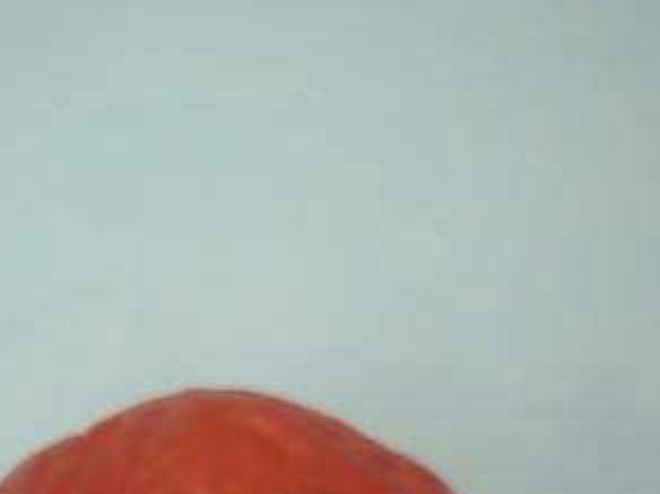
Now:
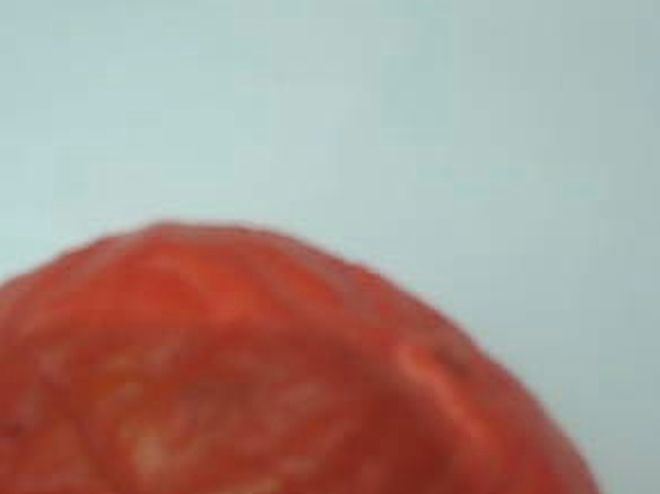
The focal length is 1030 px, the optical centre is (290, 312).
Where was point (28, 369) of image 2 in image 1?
moved
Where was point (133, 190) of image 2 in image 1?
out of view
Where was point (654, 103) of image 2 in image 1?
out of view
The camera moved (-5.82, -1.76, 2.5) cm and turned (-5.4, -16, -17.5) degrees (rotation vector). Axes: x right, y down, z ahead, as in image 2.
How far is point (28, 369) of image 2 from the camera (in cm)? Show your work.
Same point in image 1: it moved, so can't triangulate
Estimated depth ~ 7.9 cm
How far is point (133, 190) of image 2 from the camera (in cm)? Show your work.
Same point in image 1: out of view, so can't triangulate
Estimated depth ~ 15.6 cm
